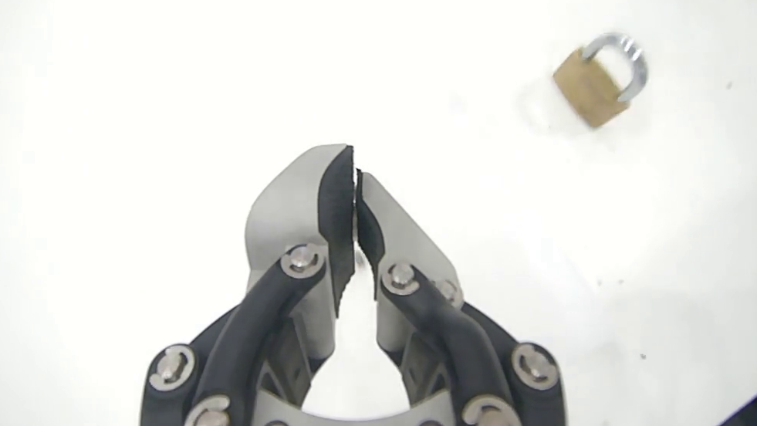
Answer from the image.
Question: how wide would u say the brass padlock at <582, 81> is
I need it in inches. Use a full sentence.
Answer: In reality, the brass padlock at <582, 81> is 1.6 inches wide.

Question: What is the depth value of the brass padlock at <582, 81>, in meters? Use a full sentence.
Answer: The distance between the lens and the brass padlock at <582, 81> is 0.214 meters.

